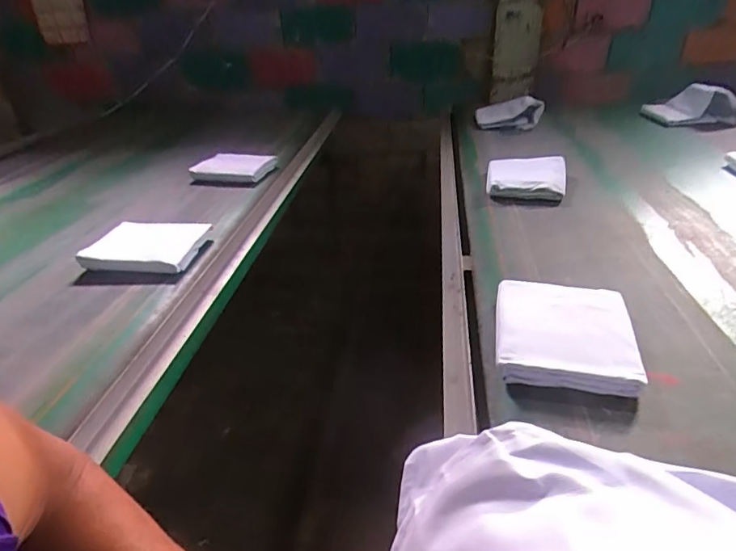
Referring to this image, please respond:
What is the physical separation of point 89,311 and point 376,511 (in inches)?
50.21

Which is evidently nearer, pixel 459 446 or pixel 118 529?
pixel 118 529

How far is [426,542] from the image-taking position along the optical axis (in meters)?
0.483

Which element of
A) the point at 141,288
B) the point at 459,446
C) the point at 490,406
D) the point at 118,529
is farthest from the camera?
the point at 141,288

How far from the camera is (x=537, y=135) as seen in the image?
72.08 inches

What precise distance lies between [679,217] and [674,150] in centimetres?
61.4

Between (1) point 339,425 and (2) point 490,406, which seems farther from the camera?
(1) point 339,425

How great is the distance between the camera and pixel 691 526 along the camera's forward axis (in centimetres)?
45.1

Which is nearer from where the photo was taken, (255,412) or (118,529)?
(118,529)

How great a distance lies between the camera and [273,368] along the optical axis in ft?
7.233

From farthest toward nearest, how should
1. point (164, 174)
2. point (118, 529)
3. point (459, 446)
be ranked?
point (164, 174), point (459, 446), point (118, 529)

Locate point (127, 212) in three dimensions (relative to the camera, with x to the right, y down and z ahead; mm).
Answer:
(-718, -190, 1477)

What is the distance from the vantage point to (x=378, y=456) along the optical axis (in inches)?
71.05

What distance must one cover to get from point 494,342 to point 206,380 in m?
1.761

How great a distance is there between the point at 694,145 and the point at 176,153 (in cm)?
174.4

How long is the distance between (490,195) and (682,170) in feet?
2.127

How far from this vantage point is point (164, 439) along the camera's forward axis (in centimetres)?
202.1

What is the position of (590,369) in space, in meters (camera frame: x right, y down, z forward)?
(0.304, 0.128, 0.674)

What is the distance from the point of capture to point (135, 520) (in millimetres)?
403

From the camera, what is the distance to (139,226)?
116.4 cm

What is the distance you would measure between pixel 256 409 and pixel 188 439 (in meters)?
0.296

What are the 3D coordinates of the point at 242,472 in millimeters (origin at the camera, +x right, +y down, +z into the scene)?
(-492, 771, 1936)

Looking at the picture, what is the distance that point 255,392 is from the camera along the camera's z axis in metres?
2.095
